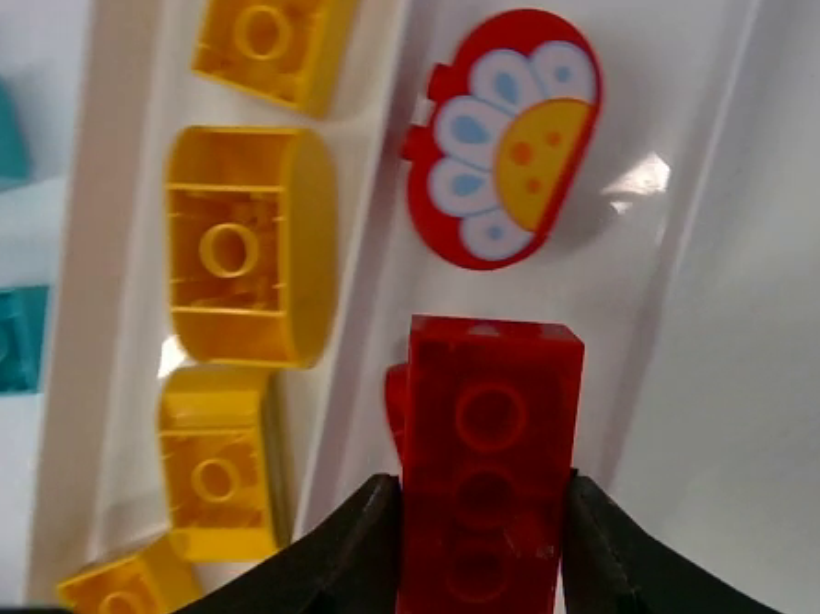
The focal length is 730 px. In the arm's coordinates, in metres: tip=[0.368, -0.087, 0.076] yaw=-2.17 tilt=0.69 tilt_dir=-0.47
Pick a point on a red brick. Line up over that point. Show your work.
Red brick: pixel (488, 449)
Where the gripper would land: (479, 491)
Offset right in the picture ≈ 0.004 m
Offset up in the picture ≈ 0.012 m
Picture right, in the arm's axes = (cos(yaw), sin(yaw)) = (cos(-2.17), sin(-2.17)) = (-0.564, -0.826)
Picture up, in the arm's axes = (-sin(yaw), cos(yaw)) = (0.826, -0.564)
Move = offset right × picture right + offset up × picture up = 0.004 × (-0.564, -0.826) + 0.012 × (0.826, -0.564) = (0.008, -0.010) m
Goal = tip + move = (0.368, -0.087) + (0.008, -0.010) = (0.376, -0.097) m
Distance to move = √(0.008² + (-0.010)²) = 0.013 m
Lined up already (within 0.02 m)? 0.013 < 0.02, so yes
